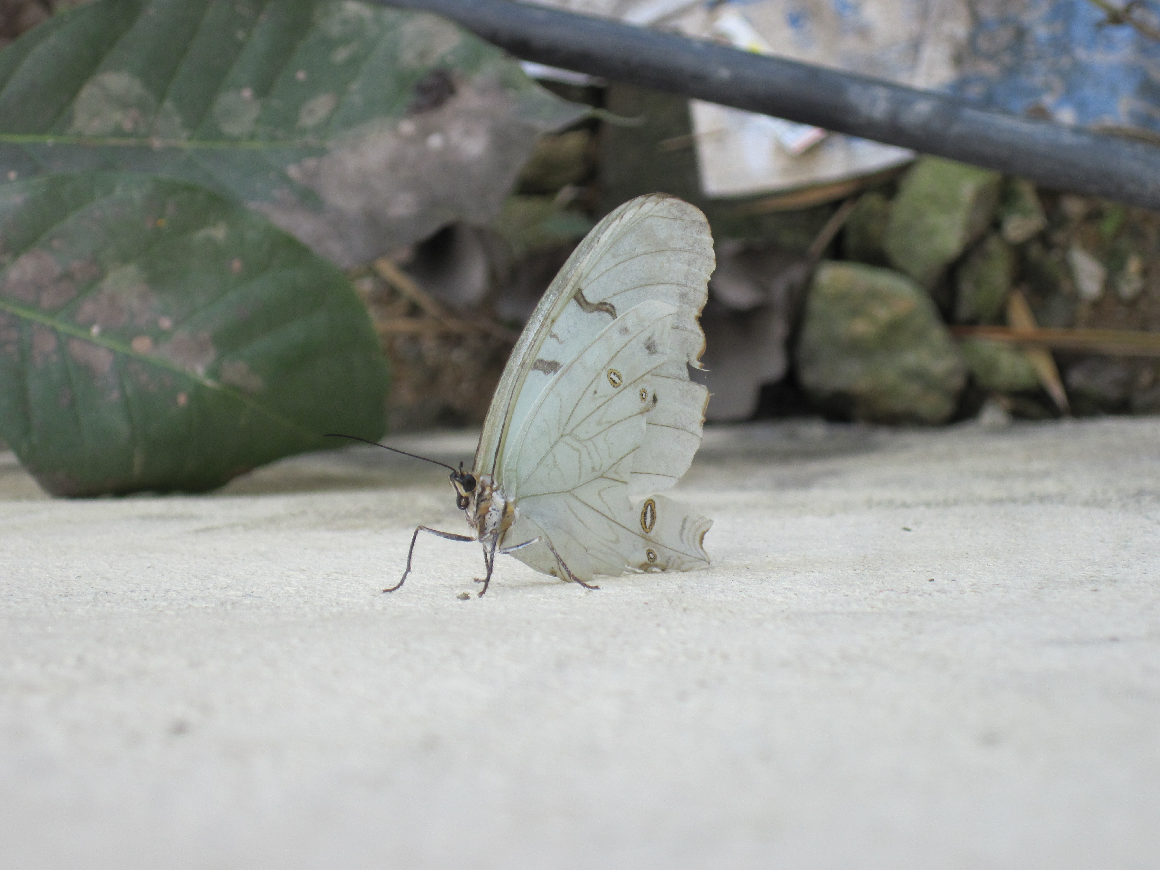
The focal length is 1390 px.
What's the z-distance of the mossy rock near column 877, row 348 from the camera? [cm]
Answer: 47.6 cm
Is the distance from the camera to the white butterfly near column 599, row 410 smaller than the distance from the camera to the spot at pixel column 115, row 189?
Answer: Yes
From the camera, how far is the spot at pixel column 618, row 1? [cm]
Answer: 51.7 cm
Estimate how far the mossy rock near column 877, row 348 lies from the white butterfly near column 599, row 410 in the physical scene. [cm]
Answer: 24.6 cm
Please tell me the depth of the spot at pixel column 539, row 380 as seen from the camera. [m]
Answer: 0.249 m
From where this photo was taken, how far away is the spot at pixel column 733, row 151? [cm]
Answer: 50.9 cm
